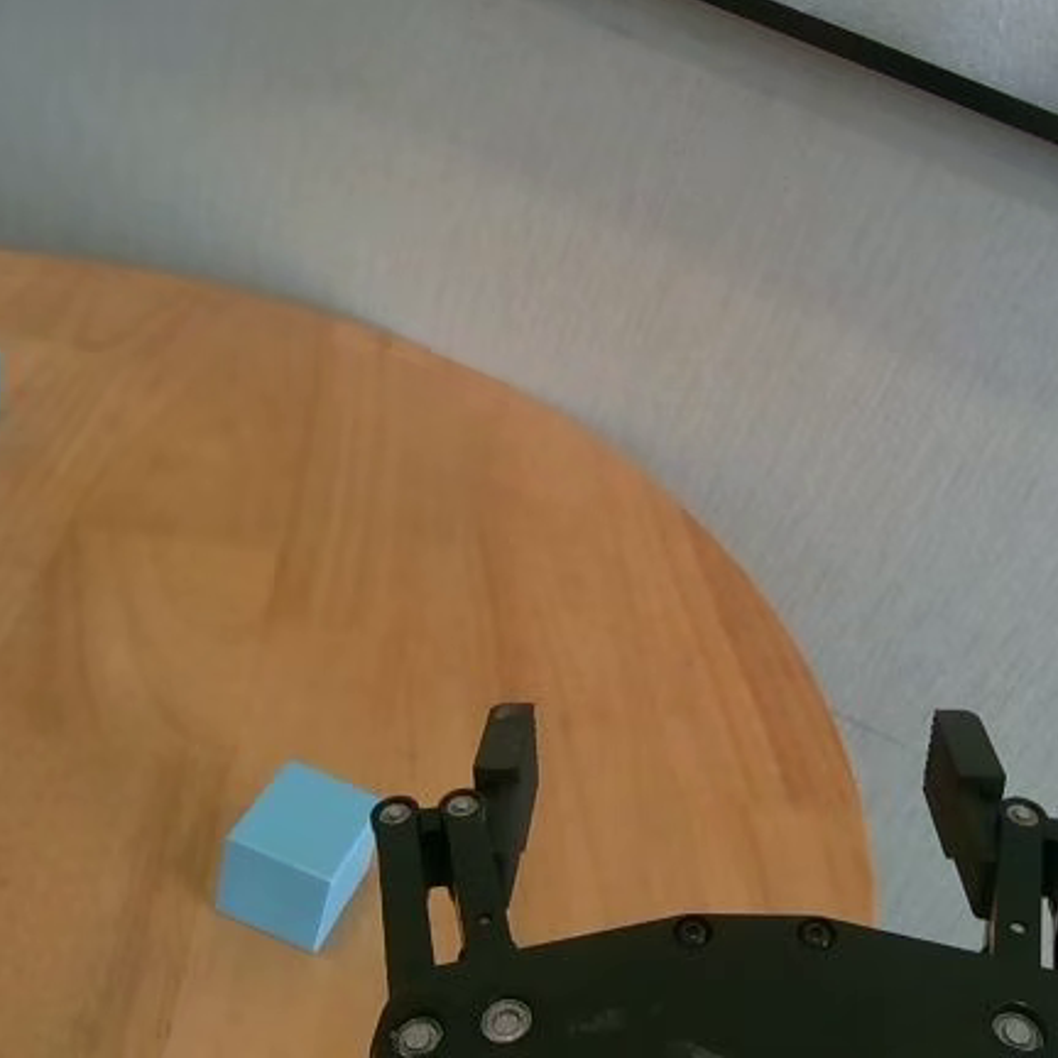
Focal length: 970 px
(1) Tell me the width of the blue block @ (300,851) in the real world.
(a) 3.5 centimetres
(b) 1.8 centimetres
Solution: (a) 3.5 centimetres
